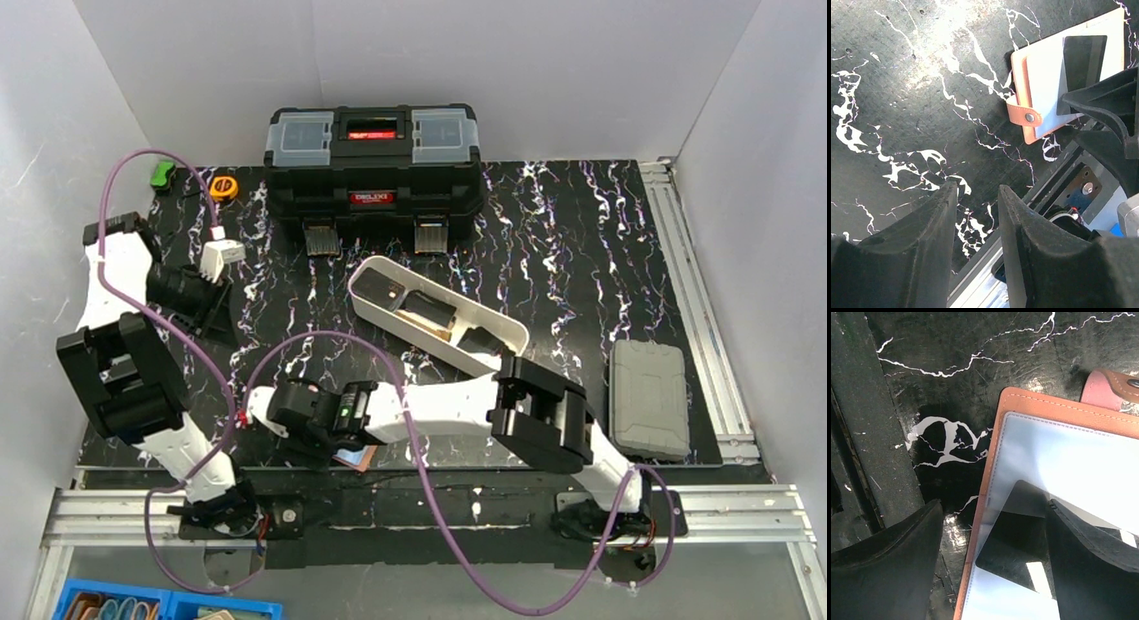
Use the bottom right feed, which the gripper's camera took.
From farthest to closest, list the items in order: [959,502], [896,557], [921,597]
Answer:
1. [959,502]
2. [921,597]
3. [896,557]

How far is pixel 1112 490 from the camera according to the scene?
0.509 feet

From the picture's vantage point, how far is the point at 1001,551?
0.519ft

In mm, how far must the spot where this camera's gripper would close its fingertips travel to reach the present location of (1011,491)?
14

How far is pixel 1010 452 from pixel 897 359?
0.237 feet

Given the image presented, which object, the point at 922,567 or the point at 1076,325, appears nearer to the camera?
the point at 922,567

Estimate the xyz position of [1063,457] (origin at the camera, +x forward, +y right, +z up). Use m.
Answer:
(0.149, 0.042, 0.005)

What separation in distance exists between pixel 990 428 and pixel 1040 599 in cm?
10.5

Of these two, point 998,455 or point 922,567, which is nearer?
point 922,567

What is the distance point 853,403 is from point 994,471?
0.08 metres

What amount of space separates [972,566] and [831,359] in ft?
0.43

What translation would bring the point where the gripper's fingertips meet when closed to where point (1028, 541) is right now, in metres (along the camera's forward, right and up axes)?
(0.007, 0.020, -0.022)

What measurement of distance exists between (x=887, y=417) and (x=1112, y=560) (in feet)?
0.40

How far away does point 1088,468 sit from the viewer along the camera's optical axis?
151mm

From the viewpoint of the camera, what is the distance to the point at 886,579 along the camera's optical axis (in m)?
0.07

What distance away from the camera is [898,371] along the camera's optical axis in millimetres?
137

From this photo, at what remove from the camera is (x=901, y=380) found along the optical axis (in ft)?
0.45

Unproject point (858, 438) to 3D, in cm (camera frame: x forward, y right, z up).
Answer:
(15.0, -6.7, 1.4)

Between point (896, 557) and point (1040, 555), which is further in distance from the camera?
point (1040, 555)

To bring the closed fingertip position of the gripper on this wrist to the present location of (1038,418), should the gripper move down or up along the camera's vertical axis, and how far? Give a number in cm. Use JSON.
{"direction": "up", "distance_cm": 4.5}

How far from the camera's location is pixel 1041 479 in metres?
0.15

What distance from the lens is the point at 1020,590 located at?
163 mm

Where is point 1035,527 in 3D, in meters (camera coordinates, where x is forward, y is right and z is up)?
(0.155, 0.028, -0.035)

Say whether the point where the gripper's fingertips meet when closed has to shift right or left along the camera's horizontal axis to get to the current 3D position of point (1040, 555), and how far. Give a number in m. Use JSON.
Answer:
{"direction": "right", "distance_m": 0.028}

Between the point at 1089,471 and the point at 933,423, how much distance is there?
0.289 feet

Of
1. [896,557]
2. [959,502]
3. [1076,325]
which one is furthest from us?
[959,502]

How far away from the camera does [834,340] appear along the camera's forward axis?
0.443 feet
